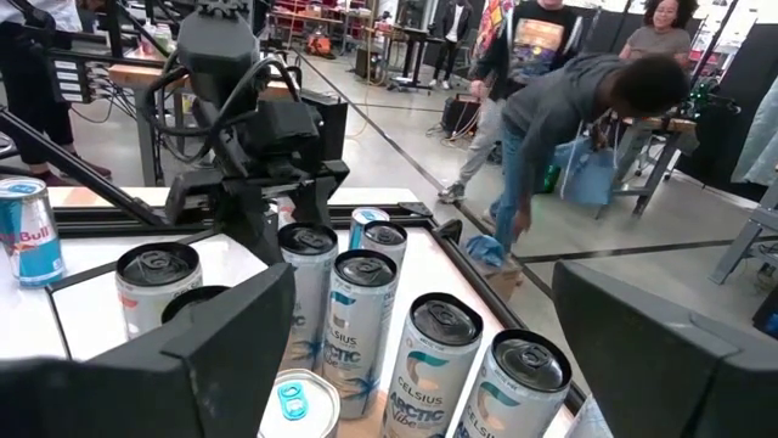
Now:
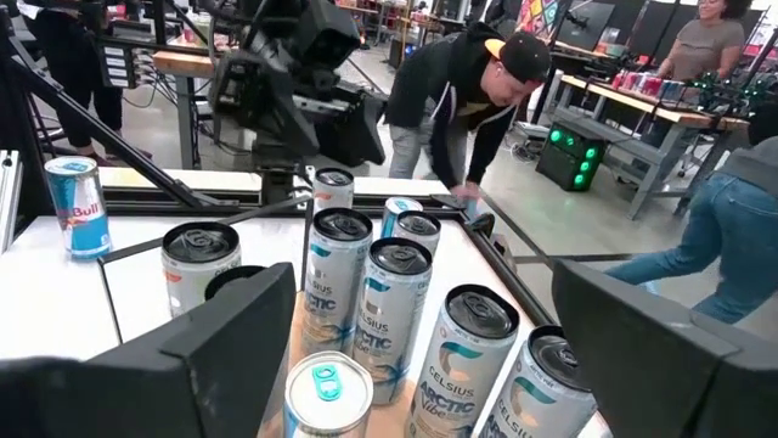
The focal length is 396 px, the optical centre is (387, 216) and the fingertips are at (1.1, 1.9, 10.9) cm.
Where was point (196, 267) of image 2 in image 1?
[153, 290]
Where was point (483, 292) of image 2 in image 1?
[447, 300]
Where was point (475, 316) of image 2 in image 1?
[440, 324]
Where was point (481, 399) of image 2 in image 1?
[451, 406]
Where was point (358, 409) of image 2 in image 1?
[325, 426]
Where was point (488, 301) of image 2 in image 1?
[452, 308]
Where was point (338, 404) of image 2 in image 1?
[305, 422]
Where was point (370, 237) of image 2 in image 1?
[335, 250]
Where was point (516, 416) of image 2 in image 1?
[483, 421]
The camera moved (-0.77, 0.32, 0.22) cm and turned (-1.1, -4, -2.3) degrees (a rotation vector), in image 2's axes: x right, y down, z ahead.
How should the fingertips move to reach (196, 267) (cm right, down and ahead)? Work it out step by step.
Same point in image 1: (153, 290)
Lens distortion: small
With the camera's turn undone = (153, 290) rotated by (1.1, 4, 2.3) degrees = (187, 271)
Shift in x = 187 - 196 = -9 px, too small to triangulate
Depth ~ 27.7 cm
Right of the camera = (x - centre x) * depth / focal length = (196 - 387) * 27.7 / 396 = -13.4 cm
Down from the camera = (y - centre y) * depth / focal length = (267 - 216) * 27.7 / 396 = 3.6 cm
From the fingertips = (right, down, depth) - fingertips = (-13.4, 3.6, 27.7) - (1.1, 1.9, 10.9) = (-14.5, 1.7, 16.8) cm
Between the fingers? no
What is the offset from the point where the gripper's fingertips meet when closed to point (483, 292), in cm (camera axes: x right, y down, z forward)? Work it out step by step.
Same point in image 1: (447, 300)
Lens distortion: small
With the camera's turn undone = (447, 300) rotated by (1.1, 4, 2.3) degrees = (472, 296)
Shift in x = 472 - 483 = -11 px
Pixels from centre = 472 - 387 = 85 px
Depth = (focal length * move right - pixels from centre * move ahead) / shift = (396 * (-0.77) - 85 * 0.22) / (-11) = (-304.92 - 18.7) / (-11) = -323.62 / (-11) = 29.4 cm
Right of the camera = (x - centre x) * depth / focal length = (483 - 387) * 29.4 / 396 = 7.1 cm
Down from the camera = (y - centre y) * depth / focal length = (292 - 216) * 29.4 / 396 = 5.6 cm
From the fingertips = (right, down, depth) - fingertips = (7.1, 5.6, 29.4) - (1.1, 1.9, 10.9) = (6.0, 3.7, 18.5) cm
Between the fingers? no
